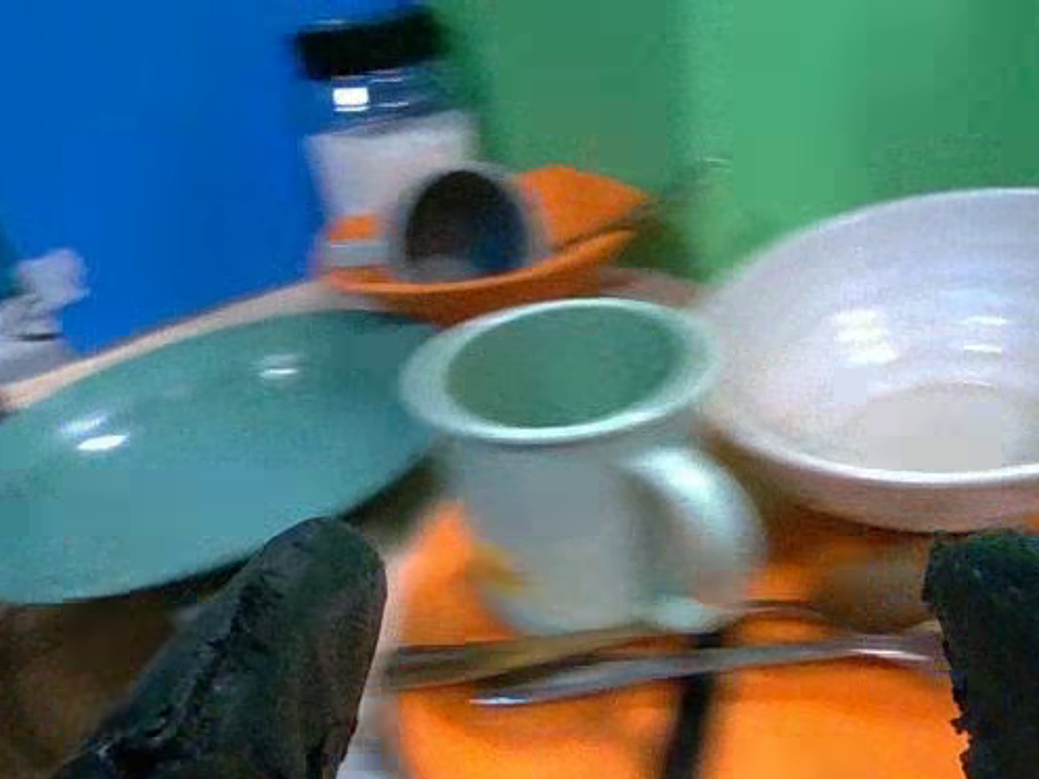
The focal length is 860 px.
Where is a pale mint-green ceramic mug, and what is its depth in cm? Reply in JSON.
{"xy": [606, 522], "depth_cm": 22.3}
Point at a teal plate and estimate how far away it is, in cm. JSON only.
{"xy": [164, 465], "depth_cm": 39.0}
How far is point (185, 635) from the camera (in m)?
0.070
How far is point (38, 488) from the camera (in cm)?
37.2
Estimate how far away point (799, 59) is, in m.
0.390
